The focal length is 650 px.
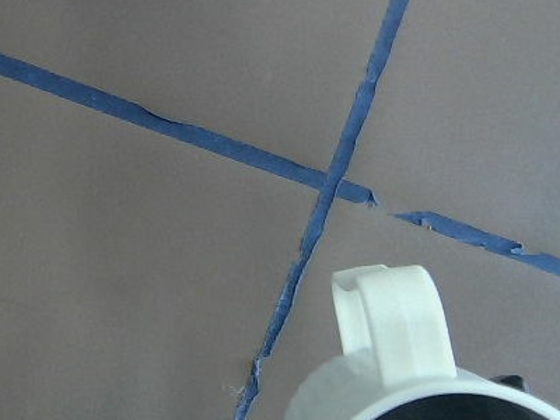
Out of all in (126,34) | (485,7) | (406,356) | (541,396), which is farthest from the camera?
(541,396)

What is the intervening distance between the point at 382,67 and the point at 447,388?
0.234 meters

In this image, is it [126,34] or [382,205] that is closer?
[126,34]

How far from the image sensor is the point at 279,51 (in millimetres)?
342

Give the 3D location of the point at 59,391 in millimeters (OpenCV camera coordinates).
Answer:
(-119, 98, 343)

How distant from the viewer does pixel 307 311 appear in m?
0.371

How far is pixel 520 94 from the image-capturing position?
1.248 ft

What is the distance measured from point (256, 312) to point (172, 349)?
0.051m

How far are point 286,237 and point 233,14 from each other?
12.1cm

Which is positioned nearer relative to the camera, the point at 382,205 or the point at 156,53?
the point at 156,53

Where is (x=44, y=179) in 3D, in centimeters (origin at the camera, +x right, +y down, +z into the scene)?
(-12.0, -1.5, 32.3)

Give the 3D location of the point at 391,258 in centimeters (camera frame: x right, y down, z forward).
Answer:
(6.3, 2.8, 37.9)

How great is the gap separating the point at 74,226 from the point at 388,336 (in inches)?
8.61

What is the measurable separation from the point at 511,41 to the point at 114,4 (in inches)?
8.55

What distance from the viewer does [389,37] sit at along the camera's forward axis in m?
0.355

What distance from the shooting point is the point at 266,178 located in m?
0.352

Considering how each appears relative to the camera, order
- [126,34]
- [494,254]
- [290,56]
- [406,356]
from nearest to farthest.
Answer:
[406,356]
[126,34]
[290,56]
[494,254]

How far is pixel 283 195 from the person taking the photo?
35.6 centimetres

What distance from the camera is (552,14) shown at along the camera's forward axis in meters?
0.377

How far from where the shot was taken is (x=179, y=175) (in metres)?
0.340

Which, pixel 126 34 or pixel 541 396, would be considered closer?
pixel 126 34

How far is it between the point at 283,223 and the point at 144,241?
0.076m

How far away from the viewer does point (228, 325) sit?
0.361 metres
